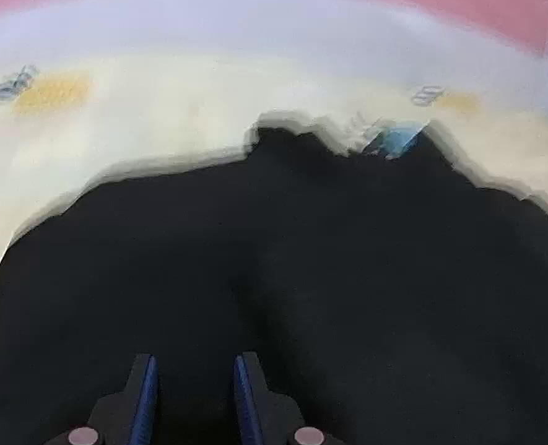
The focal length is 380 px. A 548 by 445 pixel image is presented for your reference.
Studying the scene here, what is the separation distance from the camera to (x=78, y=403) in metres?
0.114

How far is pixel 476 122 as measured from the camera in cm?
66.1

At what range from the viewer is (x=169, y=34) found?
1.873 feet

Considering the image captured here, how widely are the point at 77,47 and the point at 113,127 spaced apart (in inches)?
10.39

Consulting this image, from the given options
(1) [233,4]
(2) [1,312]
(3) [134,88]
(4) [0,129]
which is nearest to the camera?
(2) [1,312]

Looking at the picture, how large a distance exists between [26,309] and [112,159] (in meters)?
0.247

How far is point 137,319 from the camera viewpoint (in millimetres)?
151

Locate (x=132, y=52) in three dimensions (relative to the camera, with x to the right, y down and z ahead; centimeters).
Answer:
(-22.2, -29.4, 56.9)

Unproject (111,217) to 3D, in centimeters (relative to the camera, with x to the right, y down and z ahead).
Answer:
(-9.0, -0.4, 19.9)

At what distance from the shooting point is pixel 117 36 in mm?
546

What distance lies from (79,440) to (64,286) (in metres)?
0.105

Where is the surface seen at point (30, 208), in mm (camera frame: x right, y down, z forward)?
(-207, -17, 281)

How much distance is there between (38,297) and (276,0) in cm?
61.7

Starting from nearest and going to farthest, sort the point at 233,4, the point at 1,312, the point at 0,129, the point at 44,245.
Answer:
the point at 1,312, the point at 44,245, the point at 0,129, the point at 233,4

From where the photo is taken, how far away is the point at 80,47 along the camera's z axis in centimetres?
53.7

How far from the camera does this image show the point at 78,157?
1.160ft

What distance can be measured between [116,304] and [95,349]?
0.024 metres

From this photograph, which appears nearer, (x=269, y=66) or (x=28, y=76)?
(x=28, y=76)

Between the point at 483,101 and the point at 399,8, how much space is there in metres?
0.312

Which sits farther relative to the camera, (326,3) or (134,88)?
(326,3)

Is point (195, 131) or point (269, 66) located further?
point (269, 66)

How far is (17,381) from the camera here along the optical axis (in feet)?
0.379

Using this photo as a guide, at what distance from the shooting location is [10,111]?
0.420m
